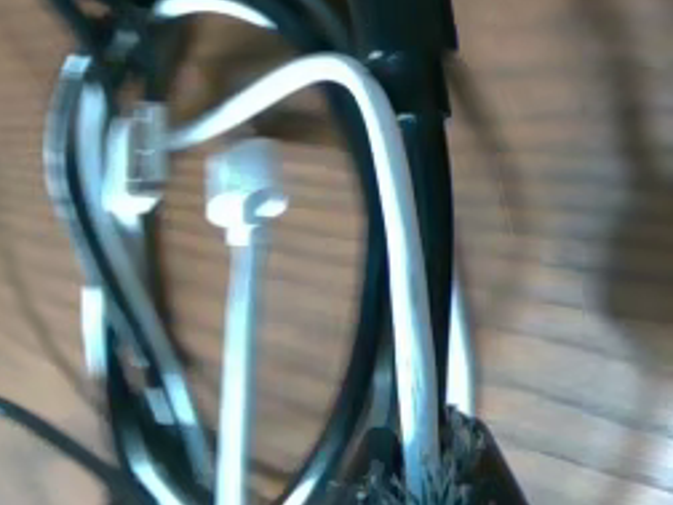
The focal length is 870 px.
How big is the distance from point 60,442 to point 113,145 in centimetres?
11.7

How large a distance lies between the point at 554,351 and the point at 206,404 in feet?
0.302

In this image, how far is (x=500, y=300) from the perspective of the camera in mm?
120

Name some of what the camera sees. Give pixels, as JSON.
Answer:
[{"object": "white cable", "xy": [239, 367]}]

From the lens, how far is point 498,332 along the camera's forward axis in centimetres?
12.2

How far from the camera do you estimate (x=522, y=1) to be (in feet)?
0.340

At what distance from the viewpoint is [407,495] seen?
8.1 cm

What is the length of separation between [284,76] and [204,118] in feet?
0.125

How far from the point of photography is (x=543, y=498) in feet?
0.408

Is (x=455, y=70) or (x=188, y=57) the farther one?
(x=188, y=57)

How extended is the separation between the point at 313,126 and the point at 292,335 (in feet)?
0.131

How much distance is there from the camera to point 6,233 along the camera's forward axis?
0.241 m

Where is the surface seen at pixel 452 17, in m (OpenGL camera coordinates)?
(0.014, 0.028, -0.101)

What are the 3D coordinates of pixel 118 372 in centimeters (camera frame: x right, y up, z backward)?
(-4.6, -2.5, -19.1)

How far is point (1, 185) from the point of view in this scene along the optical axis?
23.6 cm

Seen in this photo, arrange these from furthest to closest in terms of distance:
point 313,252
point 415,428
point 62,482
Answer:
point 62,482
point 313,252
point 415,428

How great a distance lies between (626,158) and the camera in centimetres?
10.0

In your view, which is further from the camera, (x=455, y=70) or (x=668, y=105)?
(x=455, y=70)
